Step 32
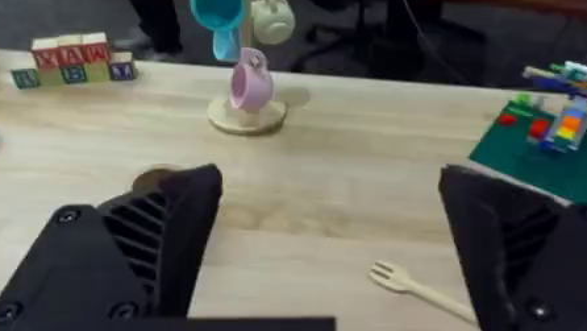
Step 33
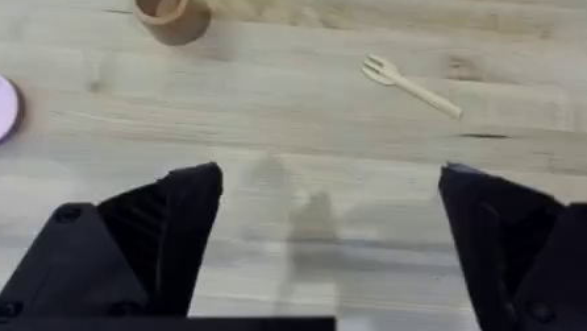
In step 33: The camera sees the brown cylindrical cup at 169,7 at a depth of 0.49 meters.
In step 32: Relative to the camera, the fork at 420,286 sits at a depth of 0.43 meters.
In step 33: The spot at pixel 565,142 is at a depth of 0.48 meters.
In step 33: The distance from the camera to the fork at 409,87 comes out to 0.49 meters.
